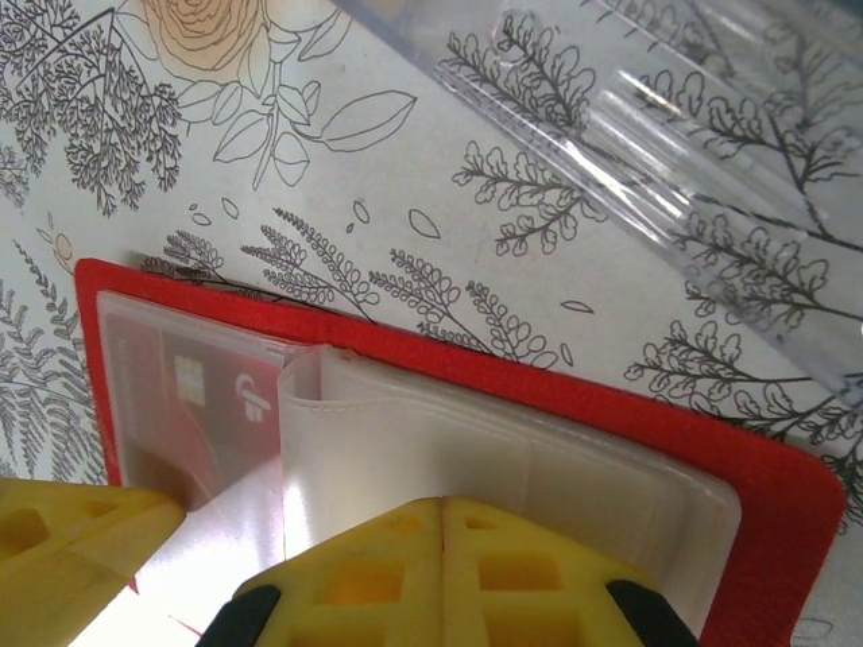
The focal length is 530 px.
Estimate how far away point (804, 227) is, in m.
0.07
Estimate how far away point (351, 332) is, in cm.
10.1
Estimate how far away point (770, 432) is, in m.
0.07
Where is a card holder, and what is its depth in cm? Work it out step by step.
Position in the image: (379, 437)
Endpoints: (282, 445), (735, 529)
Span in pixels = sqrt((735 - 282)**2 + (529 - 445)**2) = 461 px
True span ~ 8.1 cm
Depth = focal length * true span / span in pixels = 530 * 8.1 / 461 = 9.3 cm
